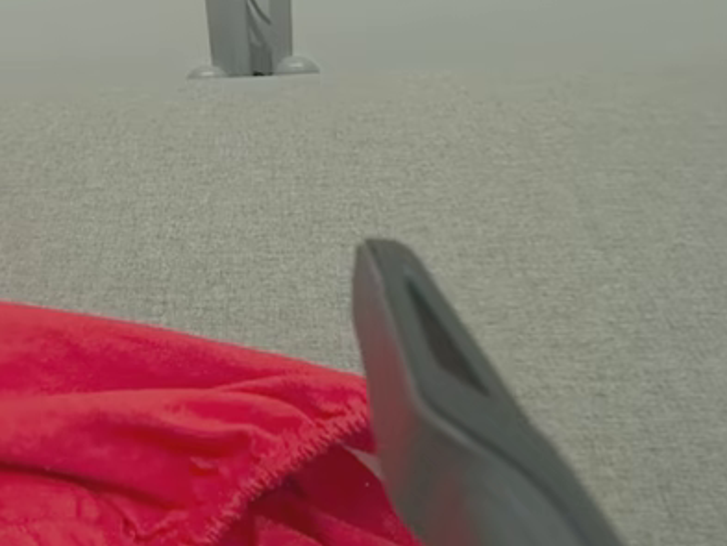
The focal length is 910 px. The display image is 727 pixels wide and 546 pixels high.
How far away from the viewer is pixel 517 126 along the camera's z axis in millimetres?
416

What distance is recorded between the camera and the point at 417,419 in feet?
0.282

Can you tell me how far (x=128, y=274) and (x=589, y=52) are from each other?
1.832 ft

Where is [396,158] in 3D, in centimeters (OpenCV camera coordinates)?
(1.2, -4.8, 38.9)

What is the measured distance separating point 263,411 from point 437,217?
14.6 cm

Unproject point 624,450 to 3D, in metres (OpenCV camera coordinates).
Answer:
(0.066, 0.046, 0.266)

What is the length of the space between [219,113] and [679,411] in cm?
24.4

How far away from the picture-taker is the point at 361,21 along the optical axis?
753 mm

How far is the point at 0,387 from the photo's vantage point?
234 millimetres

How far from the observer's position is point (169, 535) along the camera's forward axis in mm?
204

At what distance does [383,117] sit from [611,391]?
0.612 feet

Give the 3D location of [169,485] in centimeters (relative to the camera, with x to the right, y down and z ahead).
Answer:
(-4.6, 5.0, 21.3)

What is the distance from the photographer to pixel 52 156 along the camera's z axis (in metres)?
0.388

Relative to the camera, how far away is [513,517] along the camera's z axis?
76 millimetres

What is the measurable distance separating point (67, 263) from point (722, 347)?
0.694 feet

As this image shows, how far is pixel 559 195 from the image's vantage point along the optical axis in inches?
14.44

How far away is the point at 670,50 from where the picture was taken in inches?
31.06

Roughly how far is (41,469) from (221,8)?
591mm
